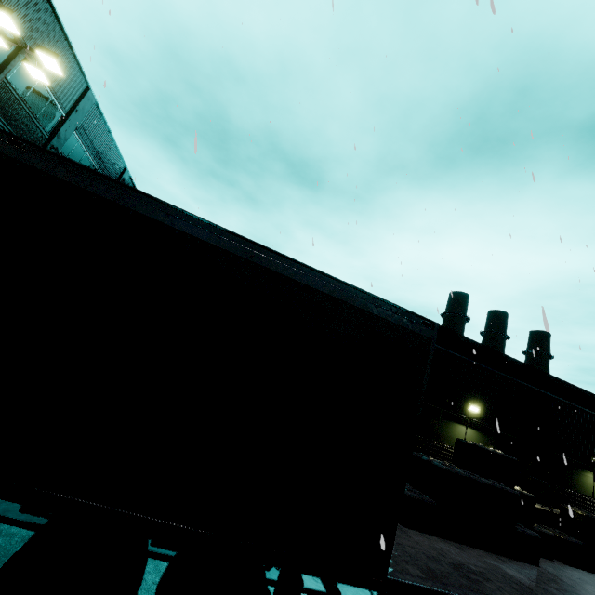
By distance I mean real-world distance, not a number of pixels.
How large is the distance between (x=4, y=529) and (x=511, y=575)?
10.8 meters

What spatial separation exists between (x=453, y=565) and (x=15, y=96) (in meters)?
24.2

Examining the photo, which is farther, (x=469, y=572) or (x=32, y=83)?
(x=32, y=83)

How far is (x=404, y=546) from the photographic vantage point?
6.95 m

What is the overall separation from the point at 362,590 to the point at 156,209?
6.59m

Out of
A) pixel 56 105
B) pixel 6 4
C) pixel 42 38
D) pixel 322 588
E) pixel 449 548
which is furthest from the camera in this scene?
pixel 56 105

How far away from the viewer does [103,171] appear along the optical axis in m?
23.0

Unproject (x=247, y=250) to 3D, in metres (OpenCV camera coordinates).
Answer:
(-0.55, -0.52, 3.26)

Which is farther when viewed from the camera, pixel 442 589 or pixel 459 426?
pixel 459 426

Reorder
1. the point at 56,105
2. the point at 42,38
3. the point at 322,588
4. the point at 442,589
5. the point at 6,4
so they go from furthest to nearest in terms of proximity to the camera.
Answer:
1. the point at 56,105
2. the point at 42,38
3. the point at 6,4
4. the point at 442,589
5. the point at 322,588

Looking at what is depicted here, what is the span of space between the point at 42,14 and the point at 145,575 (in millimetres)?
21735

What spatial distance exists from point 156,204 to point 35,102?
763 inches

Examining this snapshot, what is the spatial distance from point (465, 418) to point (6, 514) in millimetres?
15577

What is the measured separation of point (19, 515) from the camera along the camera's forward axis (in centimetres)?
388

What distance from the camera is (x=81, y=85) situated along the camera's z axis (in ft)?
57.7

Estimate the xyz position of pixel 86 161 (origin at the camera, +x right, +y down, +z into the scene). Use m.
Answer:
(-14.78, -9.56, 20.88)

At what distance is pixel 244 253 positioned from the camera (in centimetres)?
325

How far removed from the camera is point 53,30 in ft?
47.8

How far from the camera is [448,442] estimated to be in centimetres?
1340

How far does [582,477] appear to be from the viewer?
49.1 feet

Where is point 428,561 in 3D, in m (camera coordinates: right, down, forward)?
(2.89, 5.83, 6.59)

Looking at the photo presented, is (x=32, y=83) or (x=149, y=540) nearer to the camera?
(x=149, y=540)

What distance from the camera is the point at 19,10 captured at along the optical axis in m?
12.8
